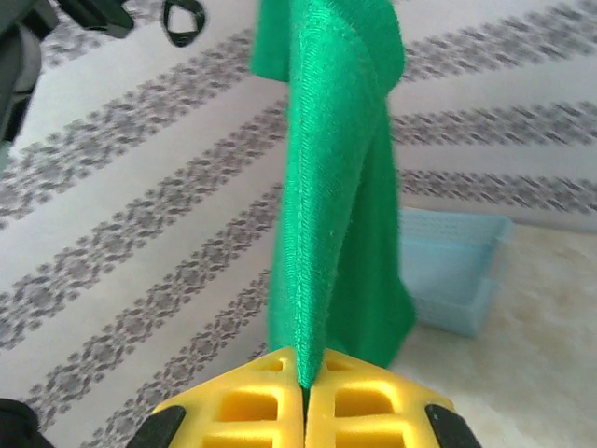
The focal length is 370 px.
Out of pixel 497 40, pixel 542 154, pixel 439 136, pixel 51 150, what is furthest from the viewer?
pixel 439 136

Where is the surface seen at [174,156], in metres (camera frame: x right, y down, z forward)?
(-0.200, -0.116, 0.591)

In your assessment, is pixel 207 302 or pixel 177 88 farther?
pixel 207 302

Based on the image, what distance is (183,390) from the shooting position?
2.213 ft

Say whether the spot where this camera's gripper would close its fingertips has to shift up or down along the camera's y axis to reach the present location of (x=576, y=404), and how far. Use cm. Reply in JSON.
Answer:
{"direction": "down", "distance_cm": 18.0}

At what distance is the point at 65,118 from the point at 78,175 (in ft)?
0.26

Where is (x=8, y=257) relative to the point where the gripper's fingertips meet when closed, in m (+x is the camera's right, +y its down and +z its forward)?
(-0.377, 0.002, 0.378)

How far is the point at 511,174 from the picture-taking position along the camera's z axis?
66.2 cm

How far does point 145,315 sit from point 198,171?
256mm

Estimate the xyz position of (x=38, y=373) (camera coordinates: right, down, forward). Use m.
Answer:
(-0.369, 0.207, 0.515)

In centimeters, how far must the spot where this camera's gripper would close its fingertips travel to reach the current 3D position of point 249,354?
71.3

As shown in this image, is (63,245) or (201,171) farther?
(201,171)

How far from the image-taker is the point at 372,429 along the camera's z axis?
58 millimetres

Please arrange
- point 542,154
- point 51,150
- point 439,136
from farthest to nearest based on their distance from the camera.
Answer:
point 439,136 > point 542,154 > point 51,150

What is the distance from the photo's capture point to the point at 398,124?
76.5 centimetres

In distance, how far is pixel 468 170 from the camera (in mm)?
720

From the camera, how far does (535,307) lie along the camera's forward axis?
1.839ft

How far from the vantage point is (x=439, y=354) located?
0.57 metres

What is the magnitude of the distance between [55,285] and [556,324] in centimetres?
72.0

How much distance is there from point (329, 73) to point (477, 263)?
2.208 ft

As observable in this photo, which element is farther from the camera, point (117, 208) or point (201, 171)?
point (201, 171)

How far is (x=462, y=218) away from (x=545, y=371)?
0.28 metres

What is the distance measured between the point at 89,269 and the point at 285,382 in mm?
557

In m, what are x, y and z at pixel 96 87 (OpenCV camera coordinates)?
(-0.281, -0.195, 0.505)

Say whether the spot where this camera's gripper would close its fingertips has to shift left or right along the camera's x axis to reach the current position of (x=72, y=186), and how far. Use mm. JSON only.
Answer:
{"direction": "left", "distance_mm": 315}

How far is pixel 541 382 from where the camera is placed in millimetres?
478

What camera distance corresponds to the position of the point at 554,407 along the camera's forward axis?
44.9 centimetres
